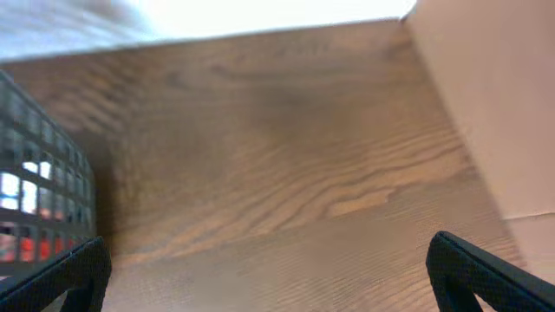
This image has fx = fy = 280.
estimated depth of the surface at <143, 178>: 402 millimeters
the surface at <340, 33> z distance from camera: 532 millimeters
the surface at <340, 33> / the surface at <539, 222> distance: 438 millimeters
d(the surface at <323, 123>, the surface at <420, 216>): 206 millimeters
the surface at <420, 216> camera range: 426 millimeters
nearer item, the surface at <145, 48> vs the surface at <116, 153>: the surface at <116, 153>
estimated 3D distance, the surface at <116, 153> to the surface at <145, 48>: 193 millimeters
